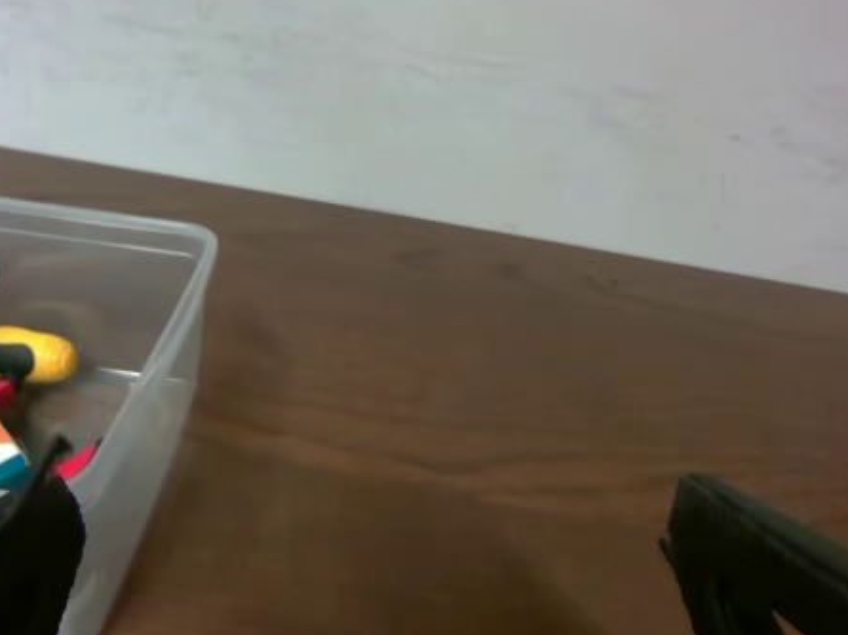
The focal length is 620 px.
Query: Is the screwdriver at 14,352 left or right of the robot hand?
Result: Going by the photo, left.
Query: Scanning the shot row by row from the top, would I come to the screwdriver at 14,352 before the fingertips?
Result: Yes.
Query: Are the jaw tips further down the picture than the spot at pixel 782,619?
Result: No.
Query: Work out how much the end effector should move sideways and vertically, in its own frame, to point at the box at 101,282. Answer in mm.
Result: To line the gripper up with the box at 101,282 in its own frame, it should move 148 mm to the left and 60 mm down.
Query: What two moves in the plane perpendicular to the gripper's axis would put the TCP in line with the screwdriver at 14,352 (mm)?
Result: You'd move 176 mm to the left and 78 mm down.
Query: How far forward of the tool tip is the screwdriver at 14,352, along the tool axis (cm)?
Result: Something like 19.2 cm.
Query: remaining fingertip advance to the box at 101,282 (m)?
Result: Something like 0.237 m.
